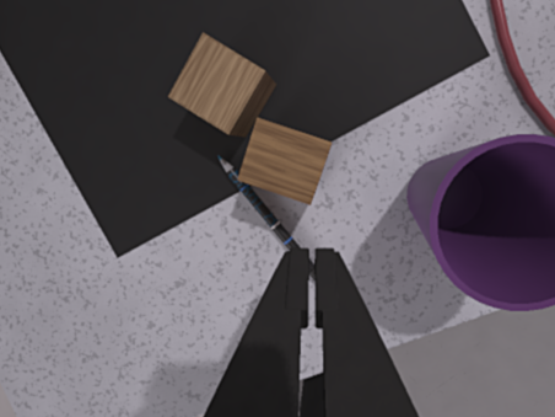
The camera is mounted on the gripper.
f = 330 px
the pen seen at (263, 210) vs the cup seen at (516, 219) nearer: the cup
3D dist the cup seen at (516, 219) to the pen seen at (263, 210): 145 mm
relative depth the surface at (53, 218) wrt the block seen at (222, 87): 76 mm
depth reading for the surface at (244, 19): 206 mm
